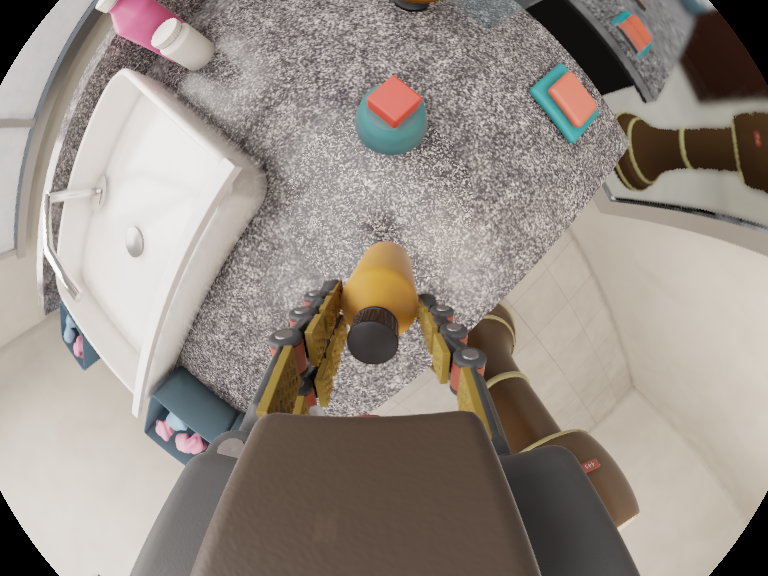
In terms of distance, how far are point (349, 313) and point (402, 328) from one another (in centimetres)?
3.5

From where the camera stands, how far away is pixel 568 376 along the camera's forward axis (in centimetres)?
162.1

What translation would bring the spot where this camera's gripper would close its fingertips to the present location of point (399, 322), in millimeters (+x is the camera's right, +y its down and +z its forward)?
(12, 0, -12)

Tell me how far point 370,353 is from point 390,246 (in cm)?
13.2

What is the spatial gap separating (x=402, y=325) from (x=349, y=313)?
3.4cm

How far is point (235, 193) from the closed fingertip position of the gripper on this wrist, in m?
0.267

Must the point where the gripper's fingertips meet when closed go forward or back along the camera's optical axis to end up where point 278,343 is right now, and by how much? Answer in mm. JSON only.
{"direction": "back", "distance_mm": 72}

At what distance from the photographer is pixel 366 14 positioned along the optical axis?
0.280 metres

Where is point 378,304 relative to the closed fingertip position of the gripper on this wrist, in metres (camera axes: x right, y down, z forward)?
(-0.001, -0.011, -0.021)

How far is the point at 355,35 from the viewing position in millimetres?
298

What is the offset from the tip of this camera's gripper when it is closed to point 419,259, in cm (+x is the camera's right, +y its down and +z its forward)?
(6.1, -6.8, 26.2)

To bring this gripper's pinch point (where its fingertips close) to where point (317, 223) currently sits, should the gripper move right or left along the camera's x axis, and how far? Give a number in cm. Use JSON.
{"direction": "left", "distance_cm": 10.6}

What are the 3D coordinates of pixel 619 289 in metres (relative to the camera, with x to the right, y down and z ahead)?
(1.427, 0.009, 1.133)

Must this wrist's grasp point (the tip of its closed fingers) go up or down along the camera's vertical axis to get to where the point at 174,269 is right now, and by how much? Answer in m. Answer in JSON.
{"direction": "up", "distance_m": 0.044}

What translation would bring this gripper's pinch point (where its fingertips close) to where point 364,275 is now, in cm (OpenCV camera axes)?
(-1.0, -2.8, -0.7)

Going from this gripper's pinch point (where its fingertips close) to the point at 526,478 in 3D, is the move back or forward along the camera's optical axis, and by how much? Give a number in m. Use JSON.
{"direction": "back", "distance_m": 0.133}

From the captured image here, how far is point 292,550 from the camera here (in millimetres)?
13

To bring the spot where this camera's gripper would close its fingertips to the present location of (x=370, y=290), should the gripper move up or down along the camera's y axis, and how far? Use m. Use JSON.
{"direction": "up", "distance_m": 0.019}

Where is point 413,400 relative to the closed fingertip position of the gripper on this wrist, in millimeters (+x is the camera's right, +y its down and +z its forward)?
(198, 724, 1449)

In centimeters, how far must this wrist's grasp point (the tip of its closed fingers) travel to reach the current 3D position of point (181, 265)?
28.1
